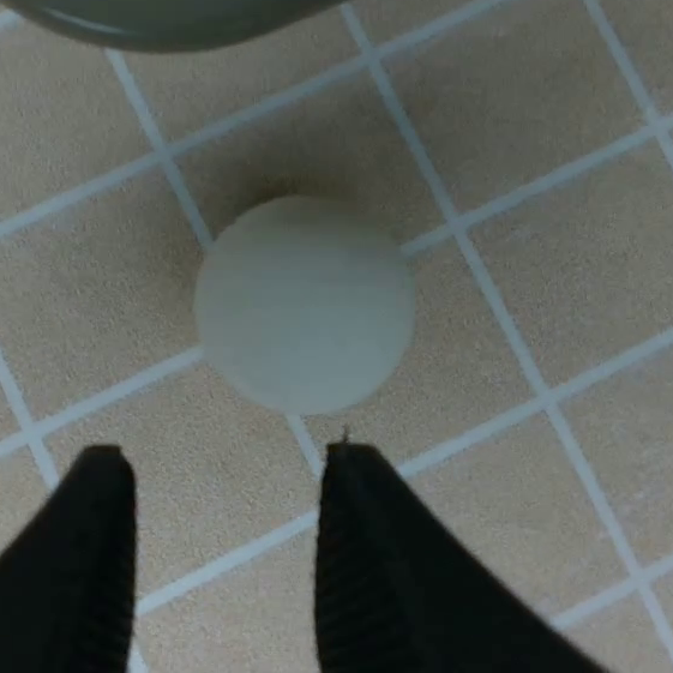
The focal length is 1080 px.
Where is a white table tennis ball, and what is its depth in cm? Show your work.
Location: (302, 293)
Edge pixels: (211, 248), (396, 365)
Size in the image = √((396 - 211)² + (365 - 248)²) = 219 px
Real size ≈ 3.8 cm
Distance from the camera = focal length · real size / size in the image = 1080 · 3.8 / 219 = 18.7 cm
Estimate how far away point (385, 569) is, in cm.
8.8
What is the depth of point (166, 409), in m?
0.213
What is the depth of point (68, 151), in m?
0.219
